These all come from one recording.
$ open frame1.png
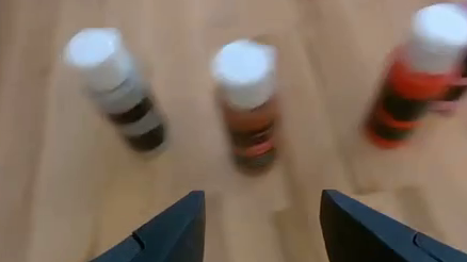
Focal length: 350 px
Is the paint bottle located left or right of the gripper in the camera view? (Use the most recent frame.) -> left
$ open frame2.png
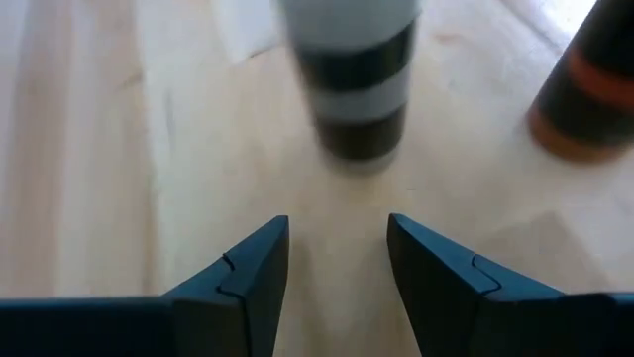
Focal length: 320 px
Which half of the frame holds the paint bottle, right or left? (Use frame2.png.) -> right
